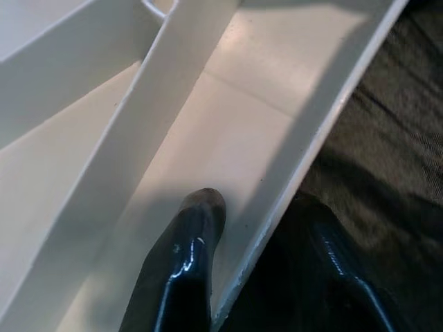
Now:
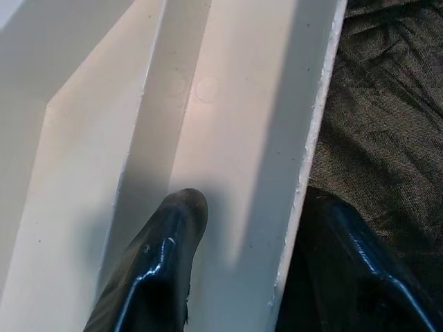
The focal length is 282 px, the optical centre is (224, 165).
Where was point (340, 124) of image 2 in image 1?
moved
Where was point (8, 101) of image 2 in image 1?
out of view
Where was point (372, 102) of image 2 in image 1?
moved
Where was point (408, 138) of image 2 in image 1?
moved
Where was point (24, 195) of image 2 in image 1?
out of view
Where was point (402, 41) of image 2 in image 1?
moved
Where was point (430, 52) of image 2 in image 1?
moved
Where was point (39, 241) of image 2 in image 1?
out of view
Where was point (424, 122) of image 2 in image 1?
moved
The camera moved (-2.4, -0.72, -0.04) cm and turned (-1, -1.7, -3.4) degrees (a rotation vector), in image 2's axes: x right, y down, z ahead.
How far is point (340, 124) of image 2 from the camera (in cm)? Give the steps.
In image 1: it moved, so can't triangulate
Depth ≈ 10.3 cm
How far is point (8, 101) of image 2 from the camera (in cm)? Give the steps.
In image 1: out of view, so can't triangulate
Depth ≈ 13.2 cm
